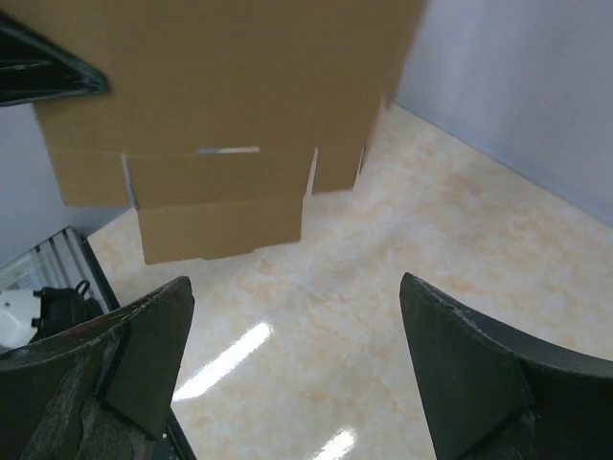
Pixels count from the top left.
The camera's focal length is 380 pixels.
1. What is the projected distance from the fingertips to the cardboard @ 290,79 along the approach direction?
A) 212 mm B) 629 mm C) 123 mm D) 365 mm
A) 212 mm
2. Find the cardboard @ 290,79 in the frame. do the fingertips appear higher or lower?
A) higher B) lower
B) lower
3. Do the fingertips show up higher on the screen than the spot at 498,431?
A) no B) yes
B) yes
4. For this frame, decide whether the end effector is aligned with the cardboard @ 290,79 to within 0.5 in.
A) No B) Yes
A) No
